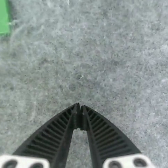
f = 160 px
What depth does the camera see the spot at pixel <132, 11> at in cm? -> 15.0 cm.
Less than 30 cm from the camera: is that where the spot at pixel <34, 106> is? Answer yes or no. -> Yes.
What distance separates the spot at pixel <70, 75> from the camera in cm? -> 14.1 cm.
